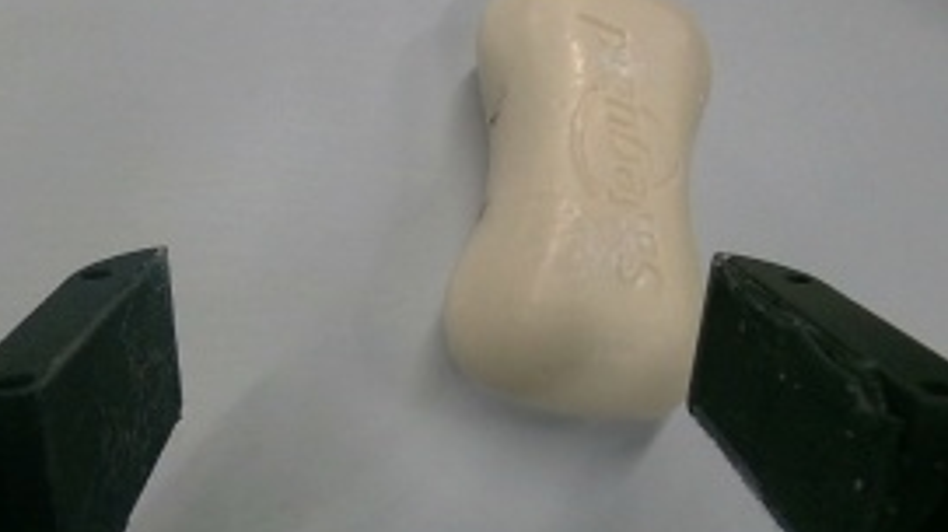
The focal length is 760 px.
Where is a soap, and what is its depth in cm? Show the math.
Pixel: (582, 190)
Endpoints: (487, 184), (688, 210)
Size in pixels = sqrt((688 - 487)^2 + (210 - 184)^2) = 203 px
Actual size: about 3.8 cm
Distance = focal length * actual size / size in pixels = 760 * 3.8 / 203 = 14.2 cm
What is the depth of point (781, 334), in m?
0.09
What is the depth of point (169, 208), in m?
0.16
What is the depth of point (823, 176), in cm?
18.5
